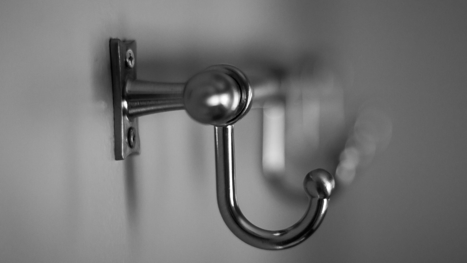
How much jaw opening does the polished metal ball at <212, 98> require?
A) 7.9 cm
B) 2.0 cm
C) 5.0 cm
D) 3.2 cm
B)

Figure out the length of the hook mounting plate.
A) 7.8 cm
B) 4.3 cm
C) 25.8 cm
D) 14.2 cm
B)

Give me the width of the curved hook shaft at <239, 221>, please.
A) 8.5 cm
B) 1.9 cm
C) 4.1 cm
C)

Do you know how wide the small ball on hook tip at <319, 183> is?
1.2 cm

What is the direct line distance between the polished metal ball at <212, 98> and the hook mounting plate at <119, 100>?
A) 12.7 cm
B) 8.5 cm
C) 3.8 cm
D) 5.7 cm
C)

